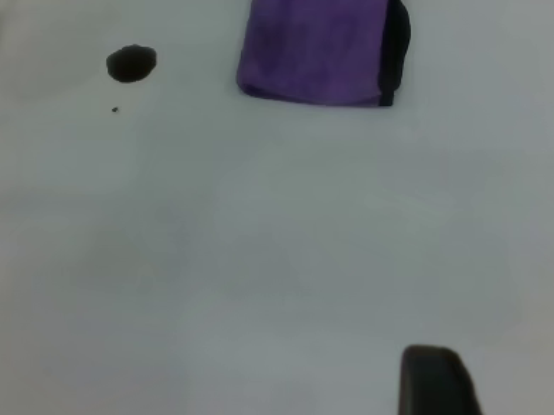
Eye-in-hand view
I'd like to know the width of the stain @ (131, 64). No need to be exact.
Answer:
34 millimetres.
How far back from the lens is the stain @ (131, 64)? No need to be exact.
Answer:
609 millimetres.
please estimate depth for the purple rag
No need to be exact.
Answer:
600 millimetres.
